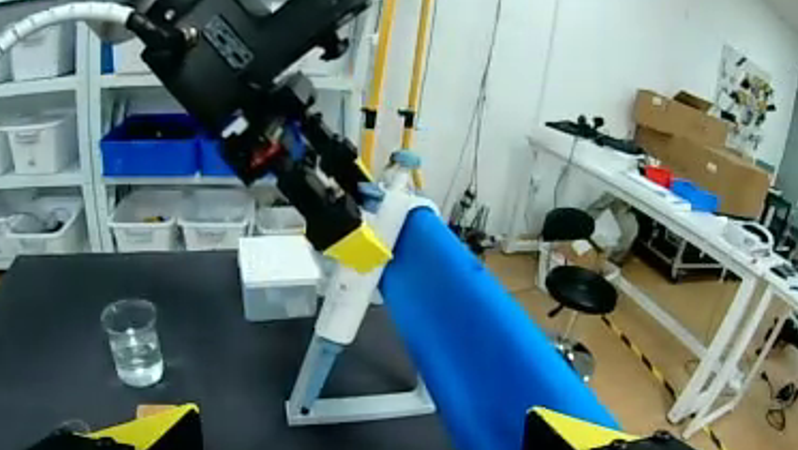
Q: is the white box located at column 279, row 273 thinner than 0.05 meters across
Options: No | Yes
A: No
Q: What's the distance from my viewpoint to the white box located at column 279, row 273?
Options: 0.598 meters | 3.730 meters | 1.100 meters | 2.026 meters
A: 0.598 meters
